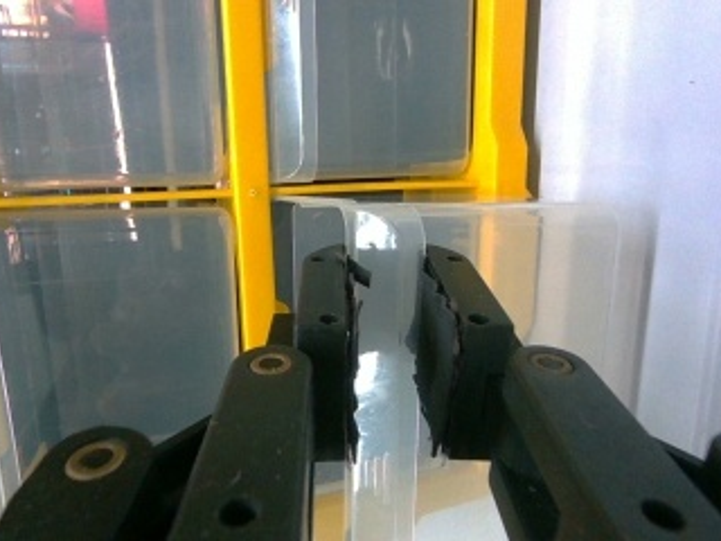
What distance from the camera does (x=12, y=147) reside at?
0.445ft

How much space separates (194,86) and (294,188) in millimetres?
45

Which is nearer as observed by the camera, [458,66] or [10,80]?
[10,80]

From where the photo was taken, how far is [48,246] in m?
0.144

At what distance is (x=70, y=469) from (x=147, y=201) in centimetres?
11.4

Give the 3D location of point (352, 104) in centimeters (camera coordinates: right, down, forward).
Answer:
(-0.3, -5.8, 17.1)

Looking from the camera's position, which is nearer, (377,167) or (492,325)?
(492,325)

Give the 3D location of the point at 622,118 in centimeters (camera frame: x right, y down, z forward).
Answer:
(8.4, -4.9, 16.1)

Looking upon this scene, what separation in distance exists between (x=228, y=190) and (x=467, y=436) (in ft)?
0.382

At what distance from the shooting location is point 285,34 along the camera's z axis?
152mm

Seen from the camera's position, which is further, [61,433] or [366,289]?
[61,433]

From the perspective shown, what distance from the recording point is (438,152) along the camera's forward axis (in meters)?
0.188

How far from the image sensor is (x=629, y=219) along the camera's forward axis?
162 mm

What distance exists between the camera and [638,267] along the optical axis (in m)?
0.161

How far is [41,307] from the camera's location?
14.6cm

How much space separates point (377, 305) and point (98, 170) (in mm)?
109

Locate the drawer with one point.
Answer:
(487, 260)

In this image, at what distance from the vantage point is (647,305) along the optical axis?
16.0 cm
